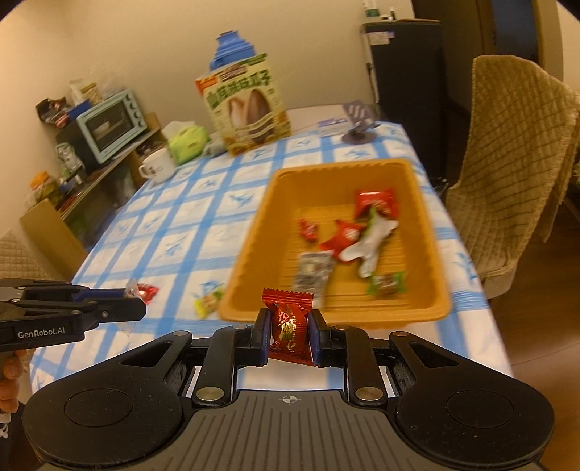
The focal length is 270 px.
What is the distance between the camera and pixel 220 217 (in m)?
0.503

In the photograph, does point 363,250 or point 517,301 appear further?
point 517,301

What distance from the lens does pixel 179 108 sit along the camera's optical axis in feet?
4.323

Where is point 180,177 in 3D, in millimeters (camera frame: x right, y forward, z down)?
(-320, 737, -216)

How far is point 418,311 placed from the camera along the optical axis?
7.97 inches

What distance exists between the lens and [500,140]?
56.5 centimetres

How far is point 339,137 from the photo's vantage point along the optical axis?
2.081ft

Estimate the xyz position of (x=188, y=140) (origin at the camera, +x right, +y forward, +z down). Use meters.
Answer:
(-0.326, 0.787, -0.356)

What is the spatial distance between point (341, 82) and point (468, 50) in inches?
76.37

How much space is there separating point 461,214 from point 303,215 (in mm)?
658

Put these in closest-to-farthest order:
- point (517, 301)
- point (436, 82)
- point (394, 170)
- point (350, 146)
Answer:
point (394, 170), point (350, 146), point (436, 82), point (517, 301)

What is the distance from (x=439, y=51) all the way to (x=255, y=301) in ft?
3.534

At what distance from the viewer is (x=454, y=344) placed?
0.747ft

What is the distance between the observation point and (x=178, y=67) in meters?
1.129

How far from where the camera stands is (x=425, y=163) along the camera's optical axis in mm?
1033

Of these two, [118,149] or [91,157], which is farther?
[118,149]

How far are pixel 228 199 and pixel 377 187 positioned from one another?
30.0cm

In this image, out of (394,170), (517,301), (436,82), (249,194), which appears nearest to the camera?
(394,170)

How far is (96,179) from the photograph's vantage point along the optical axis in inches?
38.49

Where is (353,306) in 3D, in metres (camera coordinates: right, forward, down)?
(0.073, 0.296, 0.063)

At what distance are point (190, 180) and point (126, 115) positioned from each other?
41.07 inches

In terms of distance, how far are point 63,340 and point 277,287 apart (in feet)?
0.849

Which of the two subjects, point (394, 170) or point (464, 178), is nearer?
point (394, 170)
